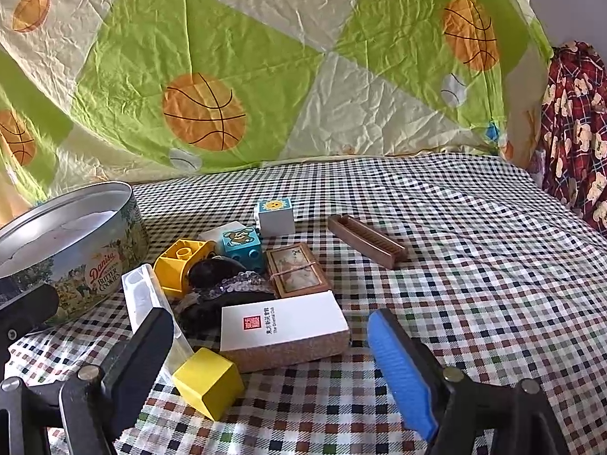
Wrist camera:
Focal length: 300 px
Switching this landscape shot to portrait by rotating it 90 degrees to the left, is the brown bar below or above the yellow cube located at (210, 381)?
above
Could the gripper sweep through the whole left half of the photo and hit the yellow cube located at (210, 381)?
yes
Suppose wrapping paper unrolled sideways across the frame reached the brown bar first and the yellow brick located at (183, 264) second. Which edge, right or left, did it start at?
right
